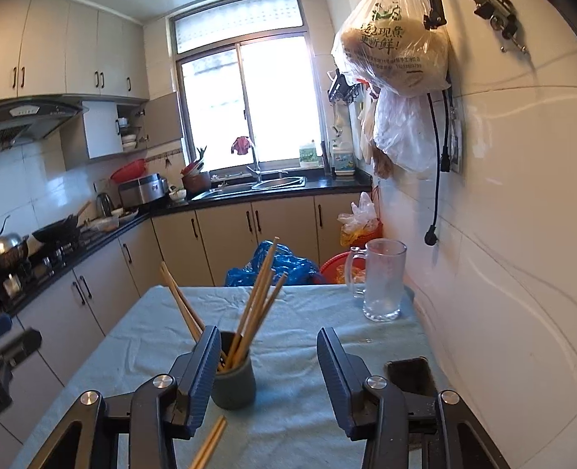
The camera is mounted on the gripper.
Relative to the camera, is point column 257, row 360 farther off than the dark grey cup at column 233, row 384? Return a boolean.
True
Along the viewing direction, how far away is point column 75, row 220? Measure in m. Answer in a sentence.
Judging by eye, point column 75, row 220 is 1.07 metres from the camera.
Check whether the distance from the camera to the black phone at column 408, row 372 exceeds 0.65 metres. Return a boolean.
False
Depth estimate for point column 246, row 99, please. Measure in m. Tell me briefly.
Point column 246, row 99 is at a depth of 1.87 metres.
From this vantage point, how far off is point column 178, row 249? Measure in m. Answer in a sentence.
From where the picture was taken, point column 178, row 249 is about 1.65 metres away.
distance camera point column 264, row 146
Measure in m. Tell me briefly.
Point column 264, row 146 is at a depth of 2.01 metres.
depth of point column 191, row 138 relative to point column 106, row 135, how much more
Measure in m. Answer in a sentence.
The front-to-back separation from point column 106, row 135 back to point column 191, row 138 is 0.61 metres.
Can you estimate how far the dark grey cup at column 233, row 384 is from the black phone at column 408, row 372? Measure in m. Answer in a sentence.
The black phone at column 408, row 372 and the dark grey cup at column 233, row 384 sit about 0.28 metres from each other.
